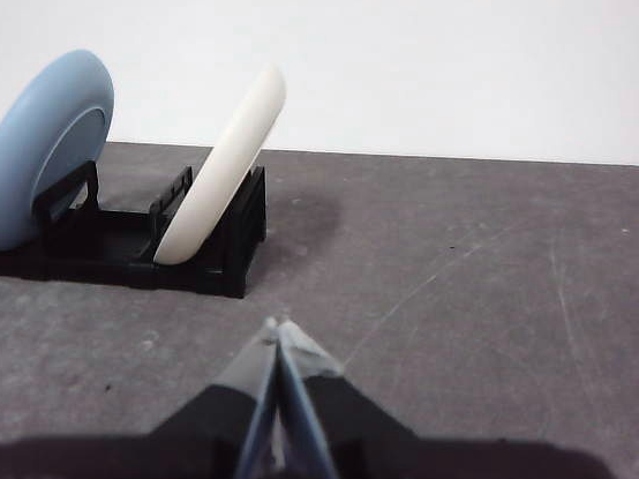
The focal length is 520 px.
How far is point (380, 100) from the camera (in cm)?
75.3
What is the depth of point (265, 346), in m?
0.112
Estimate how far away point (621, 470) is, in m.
0.289
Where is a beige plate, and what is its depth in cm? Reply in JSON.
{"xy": [225, 181], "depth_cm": 37.5}
